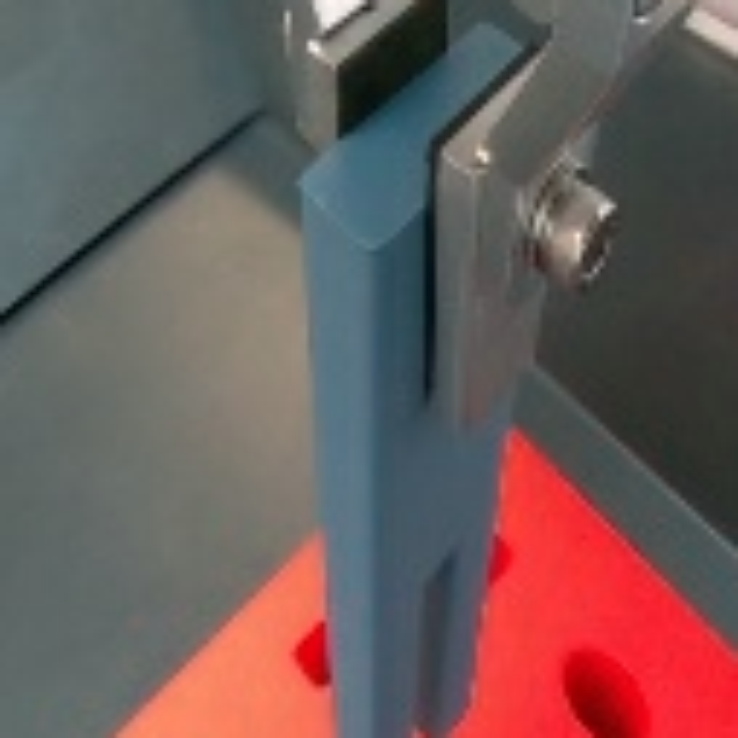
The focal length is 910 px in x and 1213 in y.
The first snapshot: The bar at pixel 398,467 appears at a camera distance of 152 millimetres.
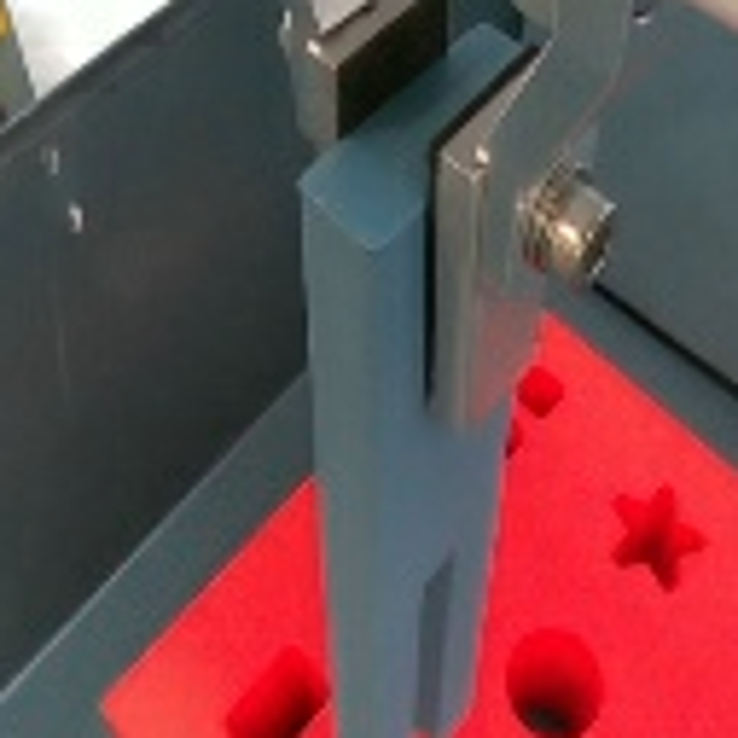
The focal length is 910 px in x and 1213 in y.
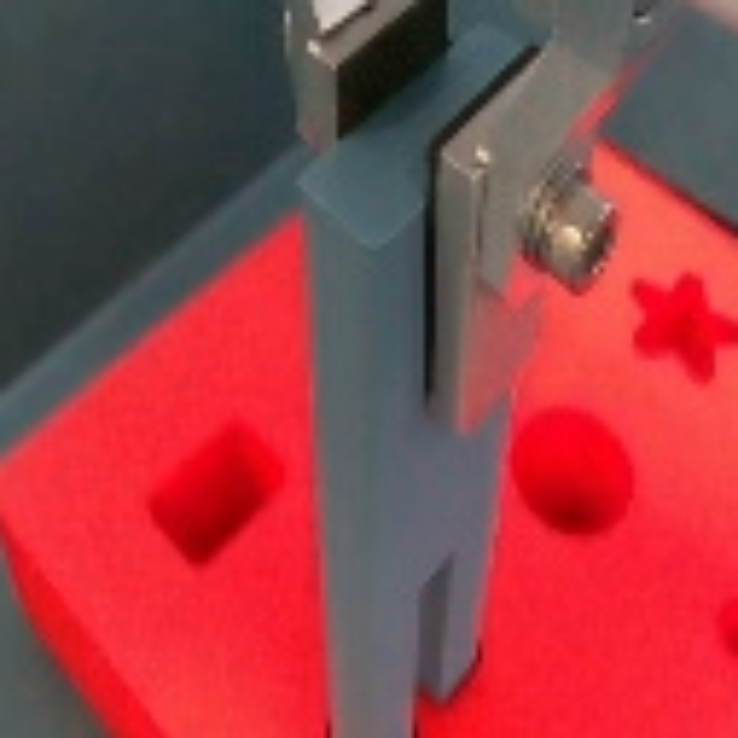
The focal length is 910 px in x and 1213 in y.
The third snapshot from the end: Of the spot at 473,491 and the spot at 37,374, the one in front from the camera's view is the spot at 473,491.
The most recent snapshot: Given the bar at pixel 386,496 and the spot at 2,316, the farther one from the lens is the spot at 2,316.
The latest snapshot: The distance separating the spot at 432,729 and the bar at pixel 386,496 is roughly 82 millimetres.
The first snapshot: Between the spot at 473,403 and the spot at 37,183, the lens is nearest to the spot at 473,403.
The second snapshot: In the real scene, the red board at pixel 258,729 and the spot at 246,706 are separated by 17 millimetres, point to point.
